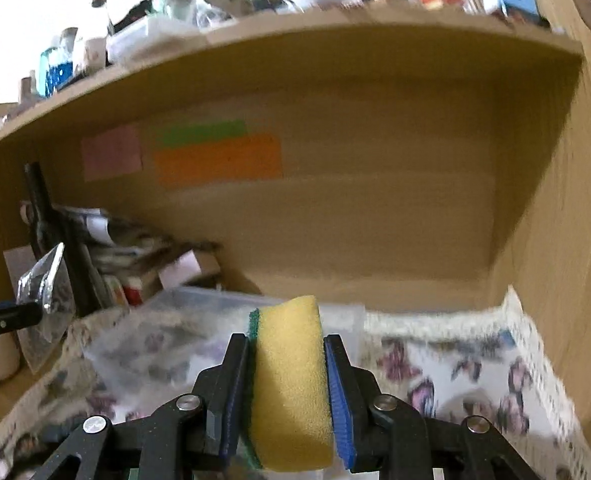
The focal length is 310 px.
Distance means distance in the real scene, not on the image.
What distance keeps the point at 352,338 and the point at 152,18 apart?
32.1 centimetres

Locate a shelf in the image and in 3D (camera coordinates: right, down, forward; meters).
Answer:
(342, 52), at (0.045, -0.177, 0.251)

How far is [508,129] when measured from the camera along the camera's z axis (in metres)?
0.324

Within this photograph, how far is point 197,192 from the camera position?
472 mm

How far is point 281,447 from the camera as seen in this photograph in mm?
81

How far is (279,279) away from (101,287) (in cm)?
28.4

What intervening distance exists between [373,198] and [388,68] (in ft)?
0.608

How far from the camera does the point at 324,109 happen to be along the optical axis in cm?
40.4

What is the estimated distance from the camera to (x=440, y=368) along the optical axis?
0.935 ft

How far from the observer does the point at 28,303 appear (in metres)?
0.169

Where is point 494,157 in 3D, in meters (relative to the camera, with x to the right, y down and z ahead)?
(0.288, -0.126, 0.374)

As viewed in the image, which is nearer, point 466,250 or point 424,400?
point 424,400

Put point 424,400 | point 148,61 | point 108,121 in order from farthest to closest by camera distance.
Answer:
point 108,121 → point 424,400 → point 148,61

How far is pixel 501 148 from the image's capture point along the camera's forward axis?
35.3 centimetres

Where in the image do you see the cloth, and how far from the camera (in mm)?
(493,388), 243 mm

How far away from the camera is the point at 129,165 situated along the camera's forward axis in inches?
18.75

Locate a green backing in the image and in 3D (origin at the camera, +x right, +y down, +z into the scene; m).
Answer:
(253, 405), at (-0.013, 0.054, 0.090)

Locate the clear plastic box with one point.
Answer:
(332,313)

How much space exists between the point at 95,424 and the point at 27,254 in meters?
0.507

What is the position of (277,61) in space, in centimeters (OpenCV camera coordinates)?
(-1.6, -17.8, 27.1)

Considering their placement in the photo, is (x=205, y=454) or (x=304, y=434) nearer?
(x=205, y=454)
